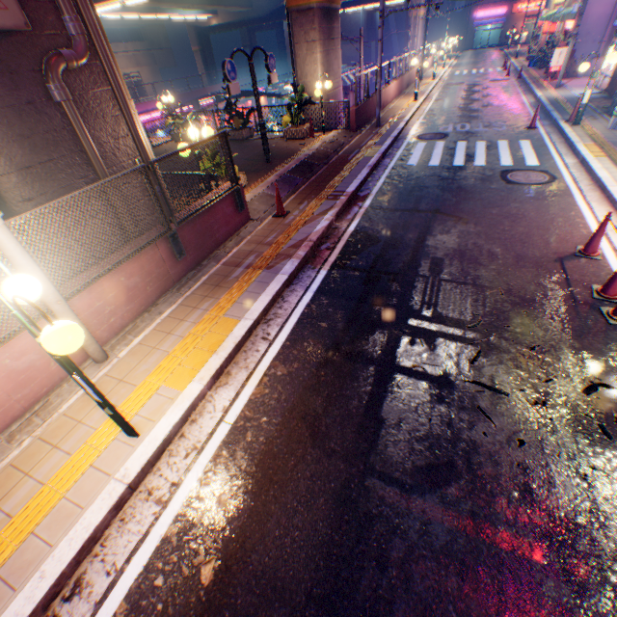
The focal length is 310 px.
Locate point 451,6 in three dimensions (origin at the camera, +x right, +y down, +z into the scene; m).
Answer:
(26.23, -55.38, 56.53)

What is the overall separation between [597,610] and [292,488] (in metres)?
2.66

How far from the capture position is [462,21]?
55625 mm

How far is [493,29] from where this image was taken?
5503 centimetres

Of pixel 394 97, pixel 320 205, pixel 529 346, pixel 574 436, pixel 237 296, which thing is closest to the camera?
pixel 574 436

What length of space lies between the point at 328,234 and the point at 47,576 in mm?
7116

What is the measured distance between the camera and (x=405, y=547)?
287 centimetres

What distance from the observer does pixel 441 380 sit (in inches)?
165

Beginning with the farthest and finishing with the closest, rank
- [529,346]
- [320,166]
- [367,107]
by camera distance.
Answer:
1. [367,107]
2. [320,166]
3. [529,346]

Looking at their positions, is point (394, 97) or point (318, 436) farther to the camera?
point (394, 97)

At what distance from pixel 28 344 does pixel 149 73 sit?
212ft

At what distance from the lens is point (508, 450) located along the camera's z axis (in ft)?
11.2

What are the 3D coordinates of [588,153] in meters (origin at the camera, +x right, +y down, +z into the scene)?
(8.66, -4.78, 9.54)

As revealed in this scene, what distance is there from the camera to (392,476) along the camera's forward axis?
3.34 metres

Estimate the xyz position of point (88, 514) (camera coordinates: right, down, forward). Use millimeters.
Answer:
(-2272, 2123, 3182)

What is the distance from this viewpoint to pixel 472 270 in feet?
19.7

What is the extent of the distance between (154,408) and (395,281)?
459cm

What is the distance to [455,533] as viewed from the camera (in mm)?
2906

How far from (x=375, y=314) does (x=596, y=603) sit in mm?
3814

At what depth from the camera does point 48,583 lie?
2775 mm

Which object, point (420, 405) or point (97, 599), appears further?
point (420, 405)

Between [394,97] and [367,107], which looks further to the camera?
[394,97]

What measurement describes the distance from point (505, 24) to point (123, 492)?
3189 inches
